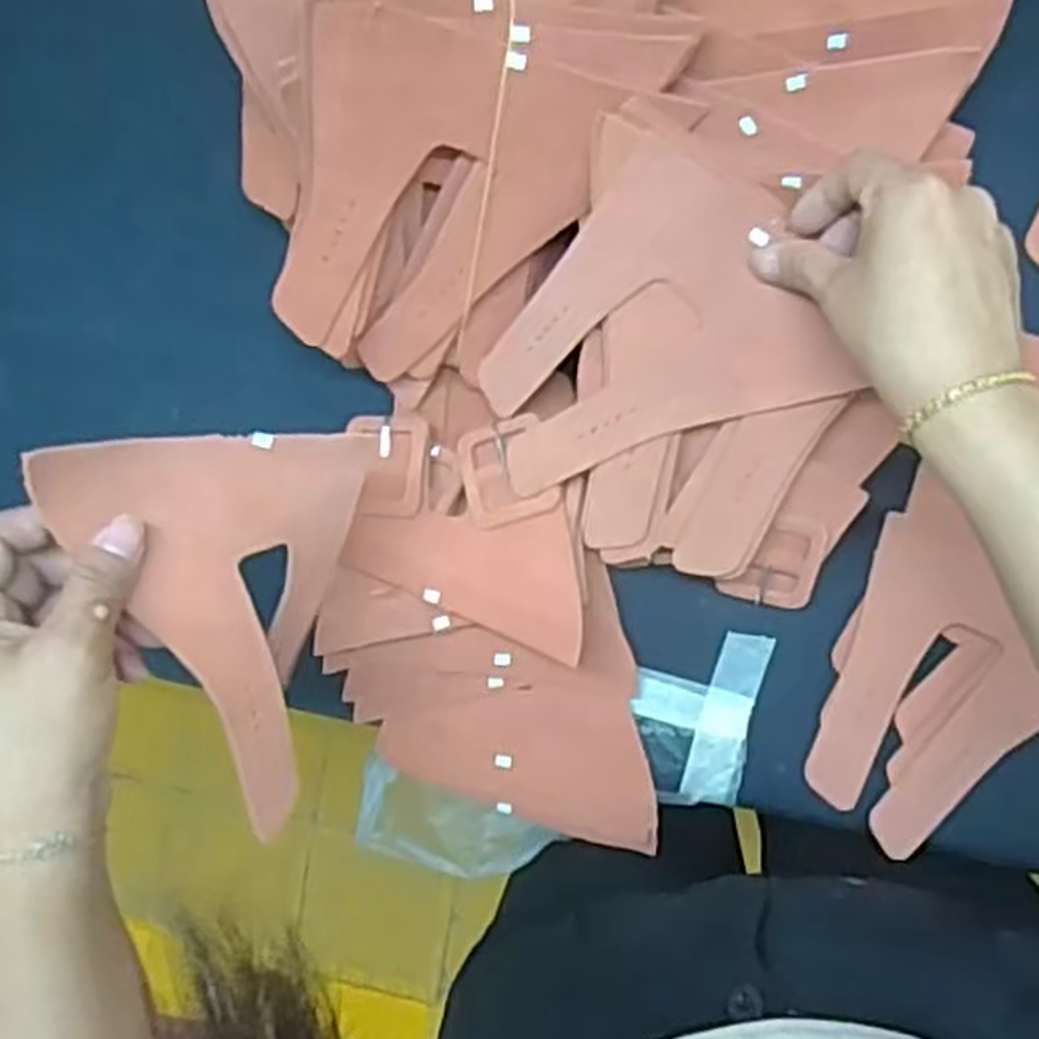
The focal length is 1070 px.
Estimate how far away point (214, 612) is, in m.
0.42
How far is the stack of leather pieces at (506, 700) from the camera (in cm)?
55.0
